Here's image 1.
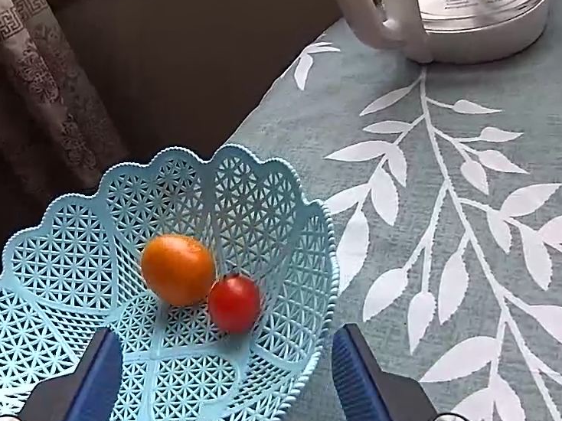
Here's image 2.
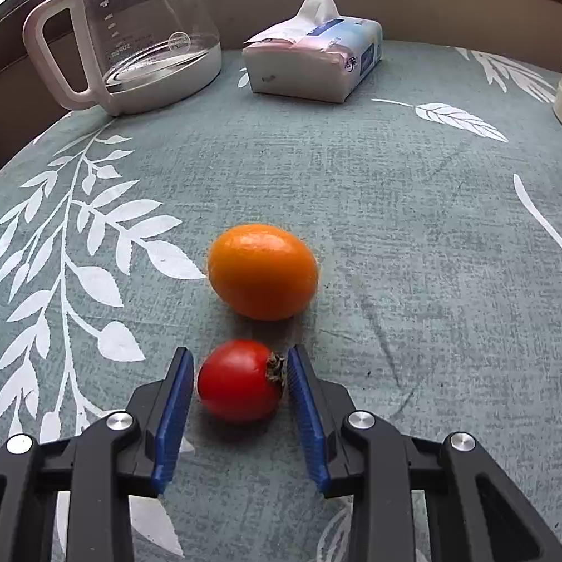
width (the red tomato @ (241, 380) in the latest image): 29 mm
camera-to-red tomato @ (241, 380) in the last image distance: 105 mm
